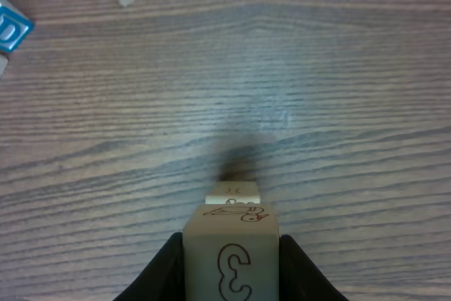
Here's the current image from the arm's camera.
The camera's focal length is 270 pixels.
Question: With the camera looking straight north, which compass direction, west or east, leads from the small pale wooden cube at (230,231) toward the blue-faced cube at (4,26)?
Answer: west

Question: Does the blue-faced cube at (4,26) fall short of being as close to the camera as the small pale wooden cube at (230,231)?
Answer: yes

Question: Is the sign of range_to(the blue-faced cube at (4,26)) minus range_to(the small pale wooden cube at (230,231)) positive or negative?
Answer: positive

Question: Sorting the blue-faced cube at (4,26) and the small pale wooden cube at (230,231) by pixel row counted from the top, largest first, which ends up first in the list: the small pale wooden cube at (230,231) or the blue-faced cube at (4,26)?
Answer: the small pale wooden cube

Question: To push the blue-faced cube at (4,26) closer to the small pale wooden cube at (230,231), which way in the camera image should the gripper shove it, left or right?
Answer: right

